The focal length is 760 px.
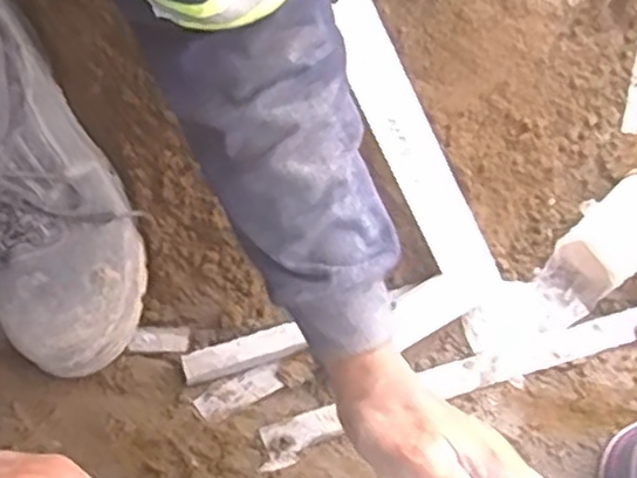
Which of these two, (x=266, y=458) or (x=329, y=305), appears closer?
(x=329, y=305)

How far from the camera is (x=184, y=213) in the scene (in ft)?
1.879

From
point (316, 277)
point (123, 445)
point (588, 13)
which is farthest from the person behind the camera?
point (588, 13)

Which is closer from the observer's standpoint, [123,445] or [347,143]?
[347,143]

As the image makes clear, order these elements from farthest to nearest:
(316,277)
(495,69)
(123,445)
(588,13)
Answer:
(588,13) > (495,69) > (123,445) > (316,277)

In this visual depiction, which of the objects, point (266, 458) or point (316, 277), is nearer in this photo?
point (316, 277)

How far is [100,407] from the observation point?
1.814ft

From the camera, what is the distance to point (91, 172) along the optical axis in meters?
0.548

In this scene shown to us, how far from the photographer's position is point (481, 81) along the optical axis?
0.606 metres

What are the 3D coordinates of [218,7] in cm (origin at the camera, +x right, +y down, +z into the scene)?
(-4.2, -9.6, 33.0)

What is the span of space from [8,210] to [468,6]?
359 mm

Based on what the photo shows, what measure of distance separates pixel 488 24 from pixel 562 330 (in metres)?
0.244

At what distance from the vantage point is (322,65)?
1.291ft

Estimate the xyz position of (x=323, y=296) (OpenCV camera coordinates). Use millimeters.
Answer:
(3, 31, 399)

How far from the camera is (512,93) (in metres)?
0.634

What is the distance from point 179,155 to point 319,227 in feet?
0.662

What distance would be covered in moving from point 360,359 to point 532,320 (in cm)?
25.0

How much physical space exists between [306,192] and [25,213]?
231 mm

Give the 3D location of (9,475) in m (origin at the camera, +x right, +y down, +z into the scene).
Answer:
(-0.154, 0.118, 0.364)

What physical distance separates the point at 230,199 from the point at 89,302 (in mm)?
164

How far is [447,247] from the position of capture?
57.2 centimetres

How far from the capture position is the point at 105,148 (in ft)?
1.887

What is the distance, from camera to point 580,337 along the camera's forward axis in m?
0.606
